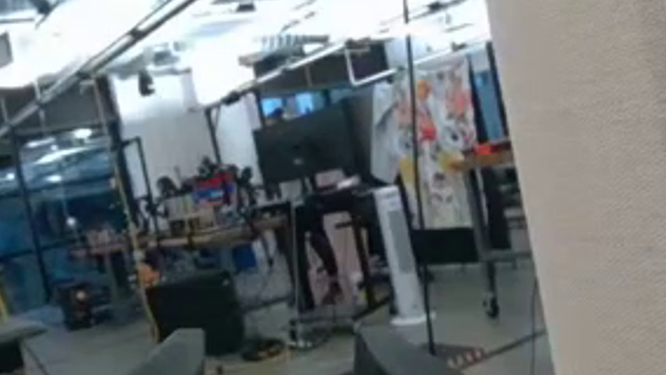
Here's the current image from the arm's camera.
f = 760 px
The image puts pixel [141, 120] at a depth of 5.15 m.
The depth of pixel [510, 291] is 4.97 m.
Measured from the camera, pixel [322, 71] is 5.24 m away.
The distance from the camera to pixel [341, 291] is 5.08 m.
